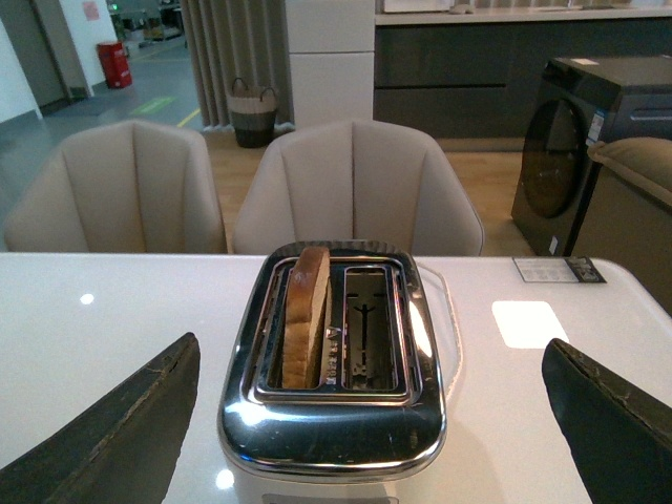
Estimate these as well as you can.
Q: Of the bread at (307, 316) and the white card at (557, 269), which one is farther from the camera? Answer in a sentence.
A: The more distant is the white card.
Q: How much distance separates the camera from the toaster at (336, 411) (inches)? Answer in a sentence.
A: It's roughly 10.6 inches from the lens.
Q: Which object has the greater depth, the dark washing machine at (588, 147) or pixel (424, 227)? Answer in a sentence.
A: The dark washing machine at (588, 147) is more distant.
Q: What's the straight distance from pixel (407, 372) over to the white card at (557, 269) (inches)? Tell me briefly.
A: Straight line: 21.7 inches.
